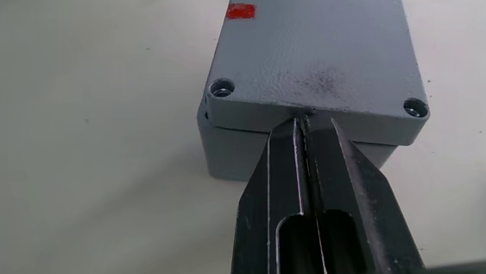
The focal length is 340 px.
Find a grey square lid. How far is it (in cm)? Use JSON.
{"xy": [313, 43], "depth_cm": 11.6}
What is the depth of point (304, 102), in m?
0.10
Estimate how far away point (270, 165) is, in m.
0.08
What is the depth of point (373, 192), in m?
0.07
